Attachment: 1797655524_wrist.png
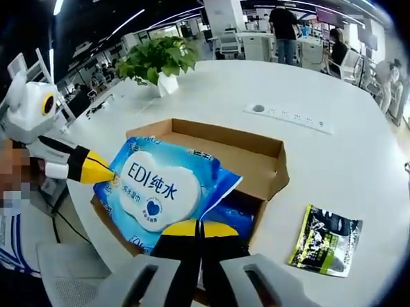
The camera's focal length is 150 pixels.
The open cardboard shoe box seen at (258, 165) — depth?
0.255 m
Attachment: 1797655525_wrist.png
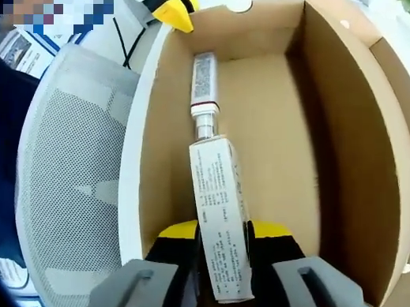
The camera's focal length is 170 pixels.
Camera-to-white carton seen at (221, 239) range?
0.089 m
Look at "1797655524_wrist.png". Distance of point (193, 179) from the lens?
0.130 m
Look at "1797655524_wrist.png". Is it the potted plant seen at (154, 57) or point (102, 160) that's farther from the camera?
the potted plant seen at (154, 57)
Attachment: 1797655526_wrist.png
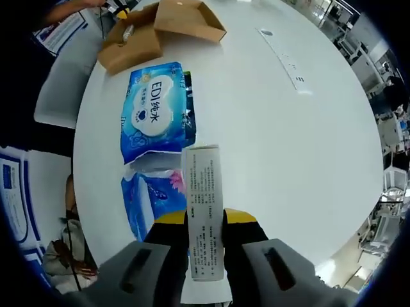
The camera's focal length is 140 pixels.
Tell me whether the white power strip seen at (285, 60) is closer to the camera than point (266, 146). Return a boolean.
false
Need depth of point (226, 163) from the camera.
0.208 m
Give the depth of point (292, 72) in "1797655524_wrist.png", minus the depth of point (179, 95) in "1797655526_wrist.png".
0.423 m
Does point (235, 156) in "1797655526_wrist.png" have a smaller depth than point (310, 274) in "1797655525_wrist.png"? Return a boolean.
false
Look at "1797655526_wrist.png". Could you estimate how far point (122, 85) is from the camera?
0.247 m
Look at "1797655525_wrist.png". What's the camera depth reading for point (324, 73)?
0.119 m
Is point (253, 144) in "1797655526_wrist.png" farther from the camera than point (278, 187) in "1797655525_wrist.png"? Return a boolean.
true
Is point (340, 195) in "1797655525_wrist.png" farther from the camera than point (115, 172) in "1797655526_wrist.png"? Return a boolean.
false
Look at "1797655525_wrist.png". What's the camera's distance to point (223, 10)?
0.128 m
